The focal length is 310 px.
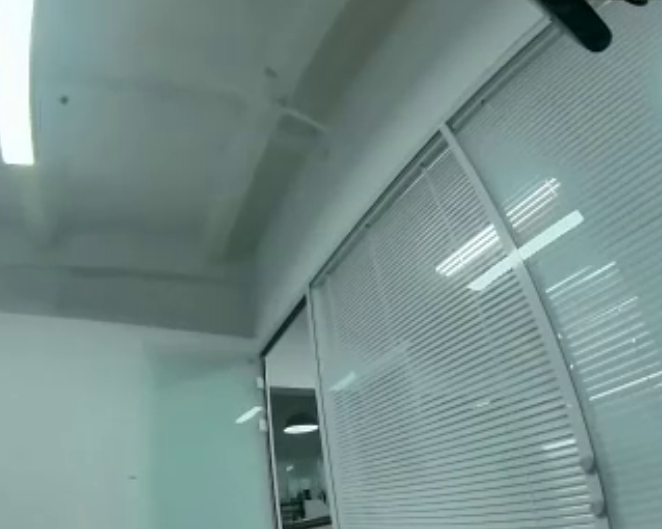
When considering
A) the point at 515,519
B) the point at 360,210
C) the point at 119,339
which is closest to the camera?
the point at 515,519

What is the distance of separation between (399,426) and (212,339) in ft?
5.700

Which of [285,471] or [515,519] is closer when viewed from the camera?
[515,519]

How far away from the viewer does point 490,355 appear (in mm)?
771

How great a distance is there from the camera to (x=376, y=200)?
1.379m

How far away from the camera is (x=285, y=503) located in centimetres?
192.3

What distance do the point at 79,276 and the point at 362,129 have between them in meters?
2.247

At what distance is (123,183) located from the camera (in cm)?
224.7

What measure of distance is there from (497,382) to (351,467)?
2.425ft

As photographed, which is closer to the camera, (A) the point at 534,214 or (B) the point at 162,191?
(A) the point at 534,214

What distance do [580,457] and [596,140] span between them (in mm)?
782

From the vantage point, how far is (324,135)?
2.119 meters

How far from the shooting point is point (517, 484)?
562 mm

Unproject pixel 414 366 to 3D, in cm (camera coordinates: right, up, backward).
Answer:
(28.7, -33.9, -100.9)

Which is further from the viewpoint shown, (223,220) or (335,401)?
(223,220)

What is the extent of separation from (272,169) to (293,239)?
25.47 inches

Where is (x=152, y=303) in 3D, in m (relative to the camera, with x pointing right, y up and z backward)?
(-1.384, -0.237, -2.288)

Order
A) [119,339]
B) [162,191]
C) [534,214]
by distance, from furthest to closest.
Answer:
[162,191] → [119,339] → [534,214]

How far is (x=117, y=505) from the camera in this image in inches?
50.13

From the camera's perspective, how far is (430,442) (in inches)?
33.04

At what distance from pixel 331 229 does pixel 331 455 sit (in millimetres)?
1136

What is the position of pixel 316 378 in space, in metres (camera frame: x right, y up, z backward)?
(-0.078, -0.562, -1.488)

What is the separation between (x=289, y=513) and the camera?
1876 millimetres
